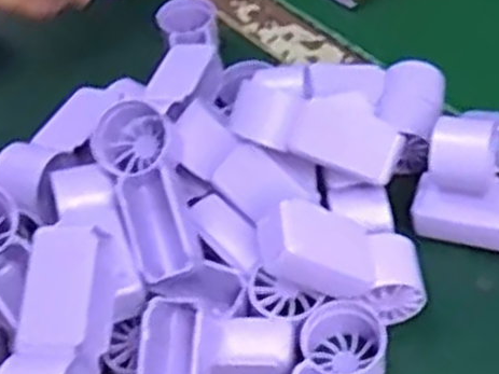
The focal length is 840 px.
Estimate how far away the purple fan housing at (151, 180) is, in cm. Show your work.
Edges: (116, 104), (186, 273)
True span ~ 9.5 cm
Apparent span = sqrt((186 - 116)**2 + (273 - 104)**2) = 183 px
Distance from the camera = focal length * true span / apparent span = 840 * 9.5 / 183 = 43.6 cm
